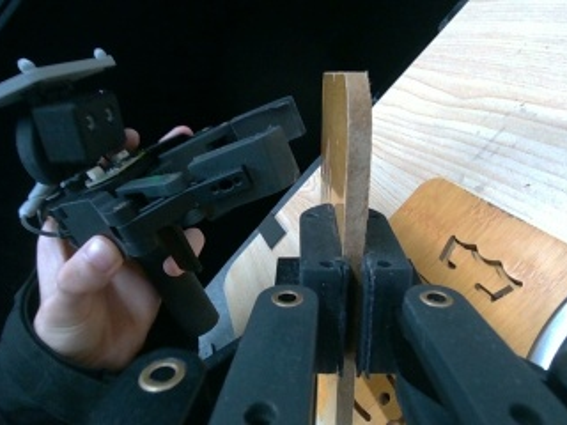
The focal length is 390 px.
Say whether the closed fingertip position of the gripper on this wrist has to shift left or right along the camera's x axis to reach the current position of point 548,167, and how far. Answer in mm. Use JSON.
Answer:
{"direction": "right", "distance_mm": 120}

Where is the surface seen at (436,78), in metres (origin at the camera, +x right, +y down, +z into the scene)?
(0.125, -0.109, 0.304)

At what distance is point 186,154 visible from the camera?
0.23 meters

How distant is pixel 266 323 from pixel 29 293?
0.673 feet

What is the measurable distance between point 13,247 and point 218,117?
0.63m

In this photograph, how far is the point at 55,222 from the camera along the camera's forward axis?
0.20 metres

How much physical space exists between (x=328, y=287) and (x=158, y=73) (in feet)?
3.42

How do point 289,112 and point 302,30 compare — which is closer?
point 289,112

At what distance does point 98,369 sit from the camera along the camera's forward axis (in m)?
0.21

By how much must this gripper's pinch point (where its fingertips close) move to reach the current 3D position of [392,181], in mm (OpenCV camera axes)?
(64, -29, 164)

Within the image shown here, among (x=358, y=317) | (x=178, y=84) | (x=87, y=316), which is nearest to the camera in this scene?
(x=358, y=317)

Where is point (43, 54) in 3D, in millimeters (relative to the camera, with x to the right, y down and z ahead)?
(-539, -358, 896)

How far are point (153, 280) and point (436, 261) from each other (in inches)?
6.17

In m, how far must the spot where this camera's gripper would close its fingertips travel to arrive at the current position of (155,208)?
0.08

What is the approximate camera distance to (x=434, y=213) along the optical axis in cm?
21.7

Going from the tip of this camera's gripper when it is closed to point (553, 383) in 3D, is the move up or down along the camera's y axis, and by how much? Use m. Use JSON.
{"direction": "down", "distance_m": 0.018}

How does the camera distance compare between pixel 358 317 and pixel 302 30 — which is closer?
pixel 358 317

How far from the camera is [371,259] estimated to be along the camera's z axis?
8.3cm

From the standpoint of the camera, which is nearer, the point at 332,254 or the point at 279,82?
the point at 332,254

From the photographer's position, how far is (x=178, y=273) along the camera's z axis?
215 millimetres

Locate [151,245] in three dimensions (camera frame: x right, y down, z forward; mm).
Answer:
(-51, 13, 154)

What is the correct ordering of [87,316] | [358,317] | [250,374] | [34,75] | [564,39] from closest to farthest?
[250,374] < [358,317] < [34,75] < [87,316] < [564,39]

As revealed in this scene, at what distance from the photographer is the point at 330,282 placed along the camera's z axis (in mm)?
81

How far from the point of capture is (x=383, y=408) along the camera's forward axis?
17.5cm

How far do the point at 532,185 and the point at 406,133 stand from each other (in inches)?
4.69

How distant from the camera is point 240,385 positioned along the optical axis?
5.2 cm

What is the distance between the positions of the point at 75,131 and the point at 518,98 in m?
0.25
